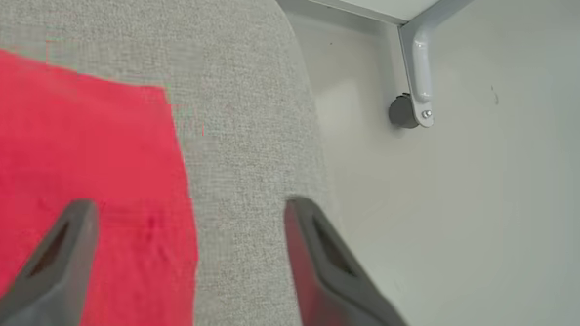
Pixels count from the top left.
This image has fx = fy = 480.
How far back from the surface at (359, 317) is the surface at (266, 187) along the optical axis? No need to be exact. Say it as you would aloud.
nine inches
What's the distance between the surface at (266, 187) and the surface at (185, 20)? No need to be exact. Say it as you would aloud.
five inches
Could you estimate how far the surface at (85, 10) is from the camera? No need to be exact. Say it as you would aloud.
ten inches
